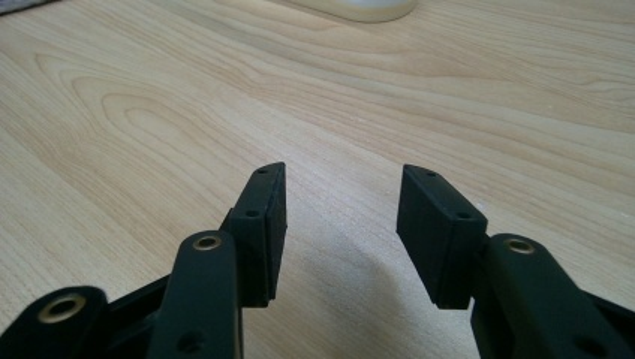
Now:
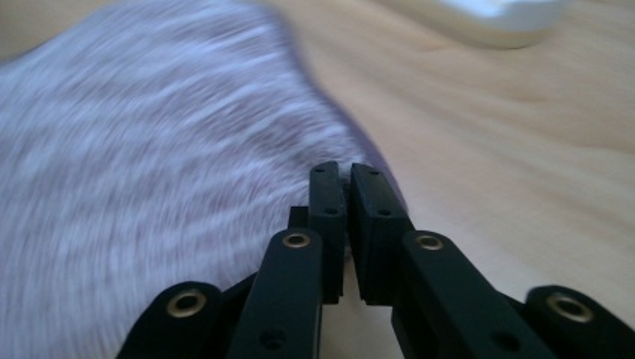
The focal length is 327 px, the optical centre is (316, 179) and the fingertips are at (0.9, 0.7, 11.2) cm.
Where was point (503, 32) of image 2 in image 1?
[372, 8]
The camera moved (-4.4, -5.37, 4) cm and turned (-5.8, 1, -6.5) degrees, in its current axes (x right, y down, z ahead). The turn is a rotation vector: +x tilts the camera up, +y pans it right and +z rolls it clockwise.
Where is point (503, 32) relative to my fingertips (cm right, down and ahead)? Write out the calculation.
Same point in image 1: (372, 8)
Lens distortion: small
Without the rotation = (372, 8) rotated by (5.8, -1, 6.5) degrees = (391, -28)
Shift in x = 391 - 503 = -112 px
Pixels from centre = 391 - 316 = 75 px
Depth = (focal length × move right - pixels from centre × move ahead) / shift = (327 × (-4.4) - 75 × 4) / (-112) = (-1438.8 - 300) / (-112) = -1738.8 / (-112) = 15.5 cm
Right of the camera ≈ 9.0 cm
Down from the camera ≈ -7.1 cm
From the fingertips = (right, down, depth) - fingertips = (9.0, -7.1, 15.5) - (0.9, 0.7, 11.2) = (8.1, -7.8, 4.3) cm
If I closed now, would that point be between the fingertips? no
